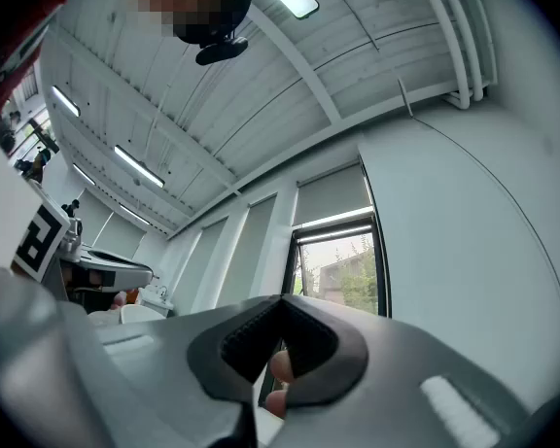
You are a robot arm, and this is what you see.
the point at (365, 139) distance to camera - 107 cm
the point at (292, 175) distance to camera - 160 cm
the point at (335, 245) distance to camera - 120 cm
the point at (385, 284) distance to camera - 68 cm
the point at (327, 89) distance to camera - 102 cm
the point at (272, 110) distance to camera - 129 cm
